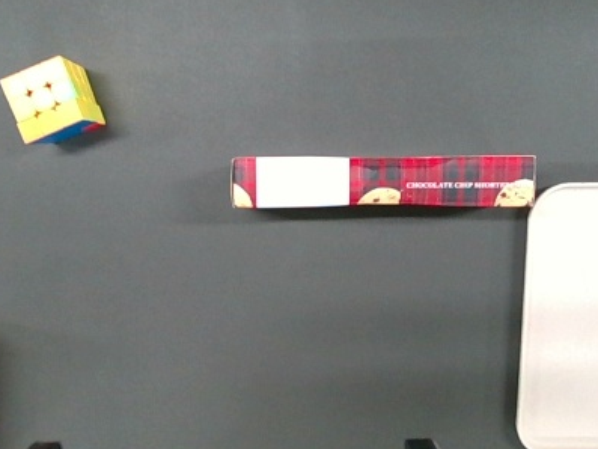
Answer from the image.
To bring the coloured cube near [53, 101] within the gripper's grasp, should the gripper travel toward the camera image's right side?
(A) yes
(B) no
B
With columns numbered from the left edge, is the column shift that would bring the coloured cube near [53, 101] to the centre negative or positive?
(A) negative
(B) positive
B
